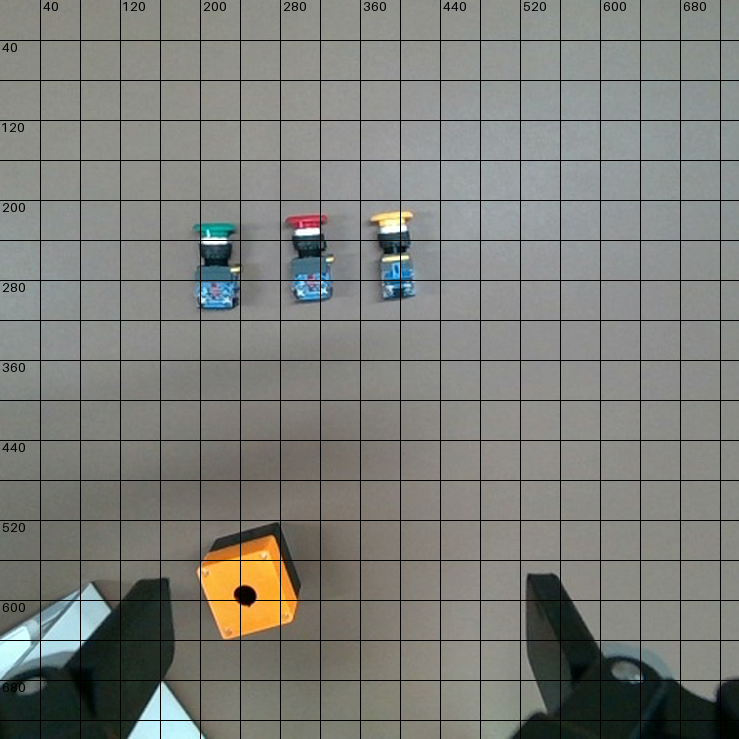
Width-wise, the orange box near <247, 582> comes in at 8.5 centimeters.
